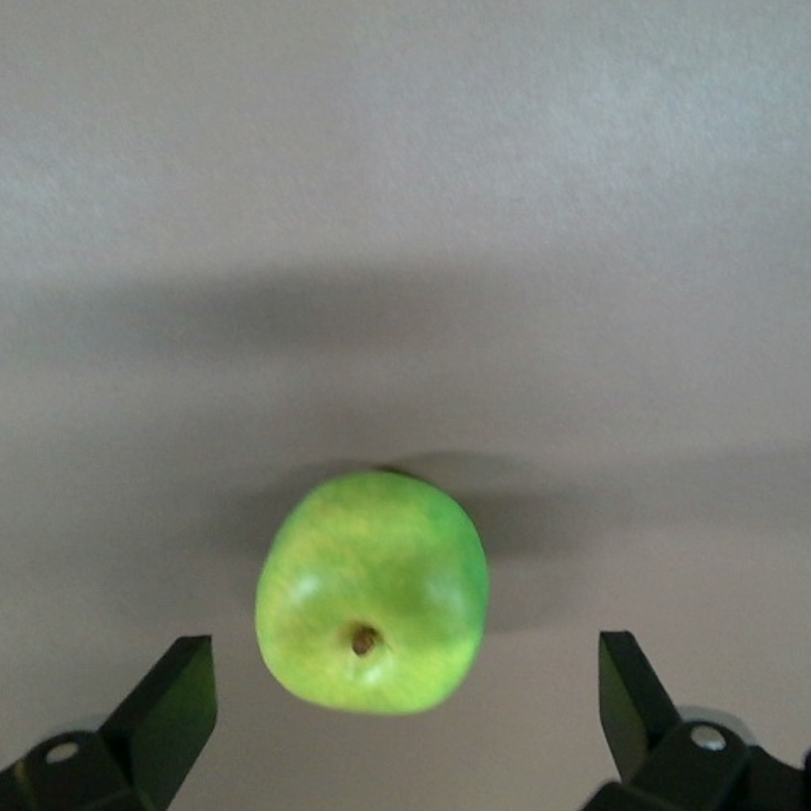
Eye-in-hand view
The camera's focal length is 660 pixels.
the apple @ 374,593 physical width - 7.3 centimeters.
